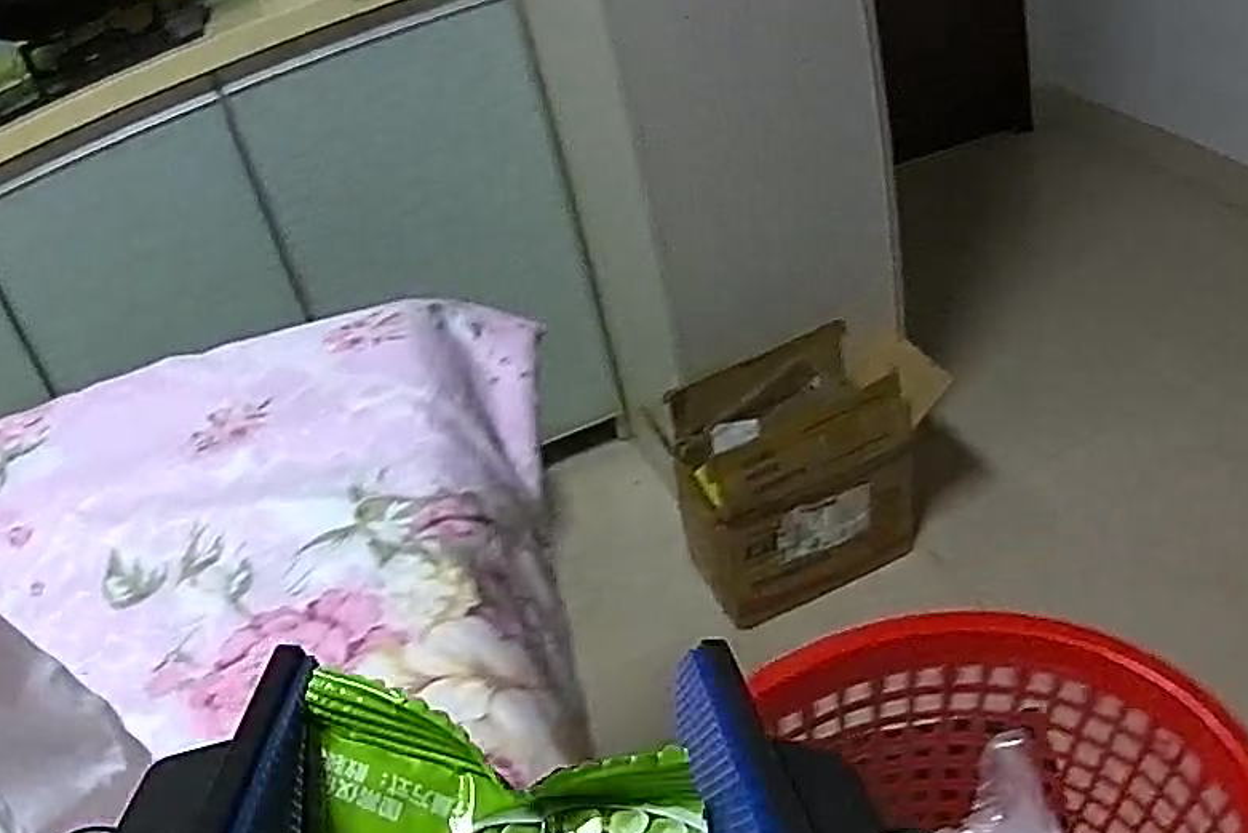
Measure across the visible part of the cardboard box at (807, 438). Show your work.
Actual size ~ 29.4 cm
Edge pixels: (770, 350), (864, 571)
Size in the image = sqrt((864 - 770)**2 + (571 - 350)**2) = 240 px
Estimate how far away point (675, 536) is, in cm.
131.7
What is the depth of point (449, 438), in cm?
42.9
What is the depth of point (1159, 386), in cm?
126.0
